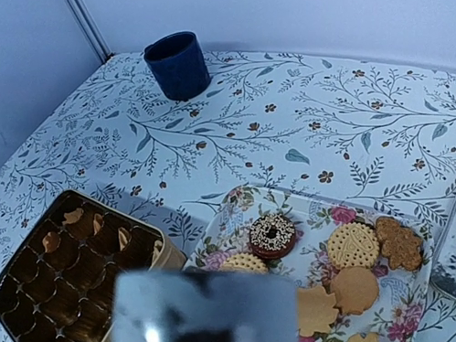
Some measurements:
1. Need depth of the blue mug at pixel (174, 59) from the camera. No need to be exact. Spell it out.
Seventeen inches
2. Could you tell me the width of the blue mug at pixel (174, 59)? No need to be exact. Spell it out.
Three inches
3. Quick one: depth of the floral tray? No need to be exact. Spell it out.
Eight inches
